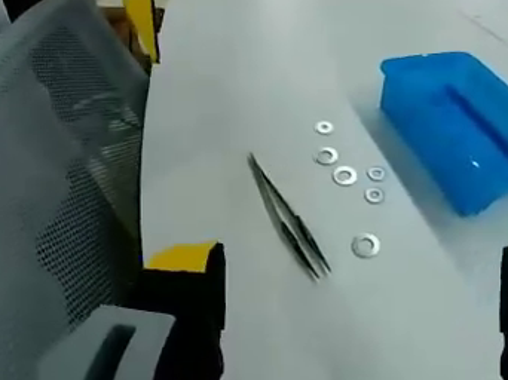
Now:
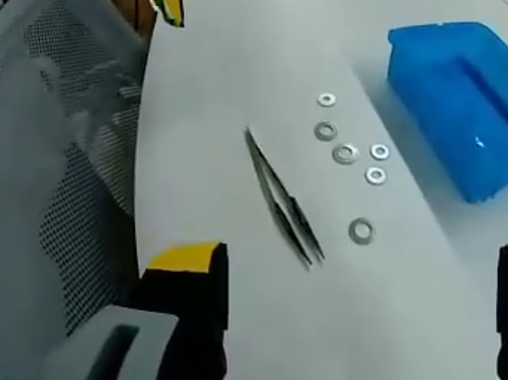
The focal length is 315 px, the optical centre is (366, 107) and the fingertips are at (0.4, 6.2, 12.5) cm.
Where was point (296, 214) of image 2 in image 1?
[302, 232]
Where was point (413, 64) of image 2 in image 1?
[404, 92]
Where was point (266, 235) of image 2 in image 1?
[274, 251]
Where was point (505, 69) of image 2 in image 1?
[491, 93]
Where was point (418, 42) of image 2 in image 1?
[408, 72]
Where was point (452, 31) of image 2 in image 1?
[439, 61]
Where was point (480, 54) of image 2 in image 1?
[466, 81]
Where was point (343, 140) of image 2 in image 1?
[342, 164]
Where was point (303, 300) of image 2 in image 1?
[308, 312]
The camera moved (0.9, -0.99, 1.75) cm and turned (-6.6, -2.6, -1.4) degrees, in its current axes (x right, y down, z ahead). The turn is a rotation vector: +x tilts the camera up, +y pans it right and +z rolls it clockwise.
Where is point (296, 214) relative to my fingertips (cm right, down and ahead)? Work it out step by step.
In image 1: (302, 232)
Lens distortion: too large to triangulate
Estimated depth ≈ 20.4 cm
Right of the camera ≈ -4.8 cm
Down from the camera ≈ 7.3 cm
Offset = (right, down, depth) - fingertips = (-4.8, 7.3, 20.4) - (0.4, 6.2, 12.5) = (-5.2, 1.1, 7.9) cm
Between the fingers? no
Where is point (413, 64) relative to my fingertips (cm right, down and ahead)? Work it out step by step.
In image 1: (404, 92)
Lens distortion: small
With the camera's turn undone = (404, 92) rotated by (6.6, 2.6, 1.4) degrees = (420, 56)
Shift in y = 56 - 64 = -8 px, too small to triangulate
Estimated depth ≈ 26.0 cm
Right of the camera = (x - centre x) × depth / focal length = (413 - 366) × 26.0 / 315 = 3.9 cm
Down from the camera = (y - centre y) × depth / focal length = (64 - 107) × 26.0 / 315 = -3.5 cm
Offset = (right, down, depth) - fingertips = (3.9, -3.5, 26.0) - (0.4, 6.2, 12.5) = (3.5, -9.7, 13.5) cm
Between the fingers? no
